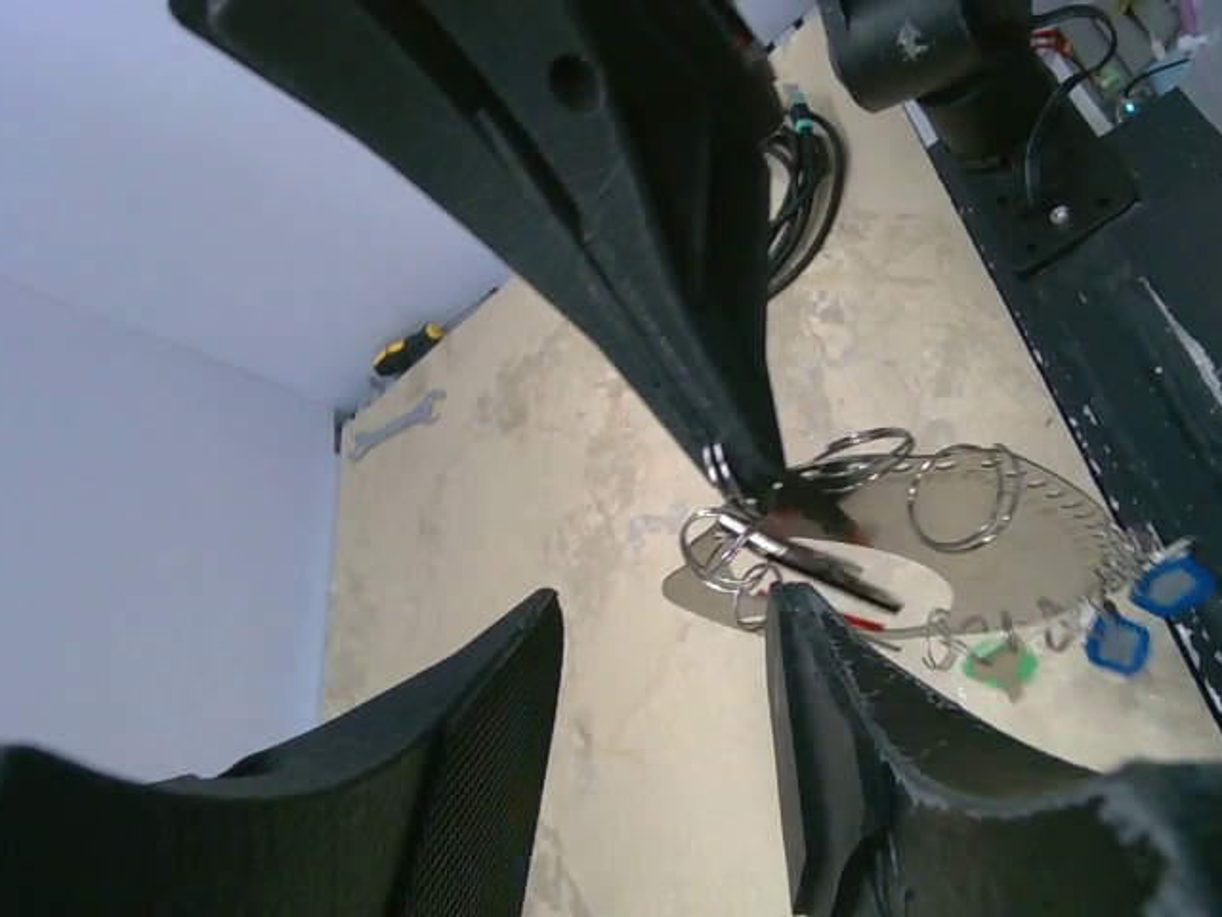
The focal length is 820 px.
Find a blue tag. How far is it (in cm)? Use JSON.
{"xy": [1175, 583], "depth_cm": 34.5}
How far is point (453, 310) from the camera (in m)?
0.91
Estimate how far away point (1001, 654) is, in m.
0.39
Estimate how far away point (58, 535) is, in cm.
70.2
